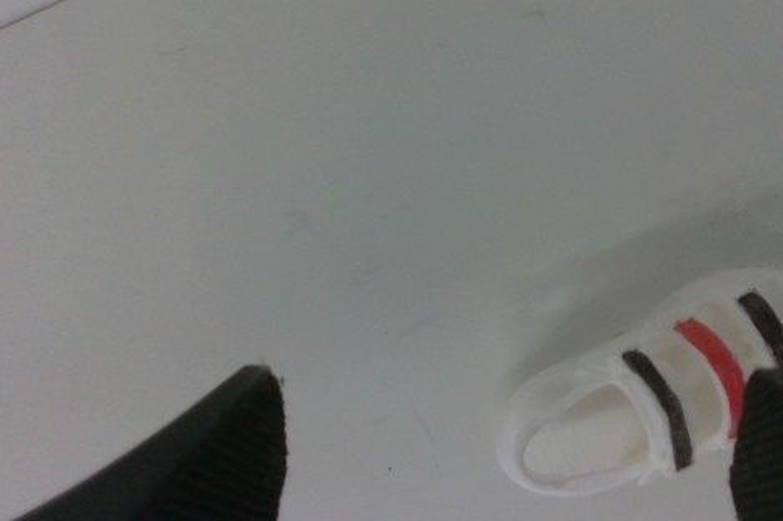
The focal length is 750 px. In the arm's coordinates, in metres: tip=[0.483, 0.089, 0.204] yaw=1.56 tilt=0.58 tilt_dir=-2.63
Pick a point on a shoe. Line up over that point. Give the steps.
Shoe: at (685, 388)
Spot straight below the gripper: (619, 371)
Offset right in the image ≈ 0.021 m
Offset up in the image ≈ -0.005 m
Image right, in the arm's axes = (cos(yaw), sin(yaw)) = (cos(1.56), sin(1.56)) = (0.011, 1.000)
Image up, in the arm's axes = (-sin(yaw), cos(yaw)) = (-1.000, 0.011)
Move = offset right × image right + offset up × image up = 0.021 × (0.011, 1.000) + (-0.005) × (-1.000, 0.011) = (0.005, 0.021) m
Goal = tip + move = (0.483, 0.089) + (0.005, 0.021) = (0.488, 0.110) m
Length of the move = √(0.005² + 0.021²) = 0.022 m
Lined up before the move (within 0.02 m)? 0.022 ≥ 0.02, so no
